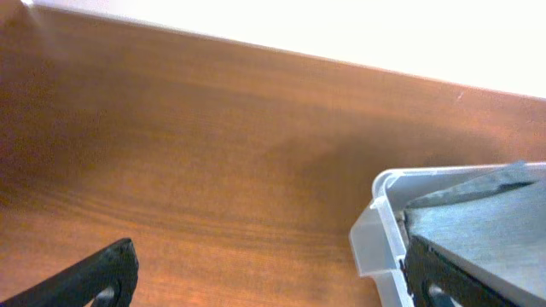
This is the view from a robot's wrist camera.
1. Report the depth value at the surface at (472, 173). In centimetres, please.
30.2 centimetres
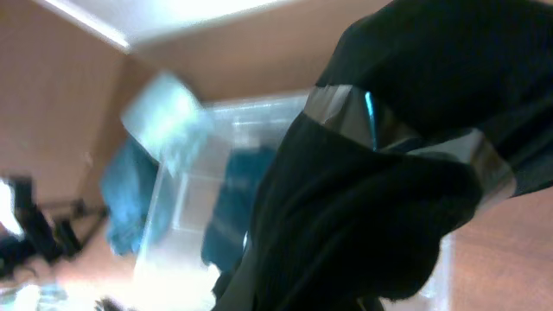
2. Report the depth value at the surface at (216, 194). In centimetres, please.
54.9 centimetres
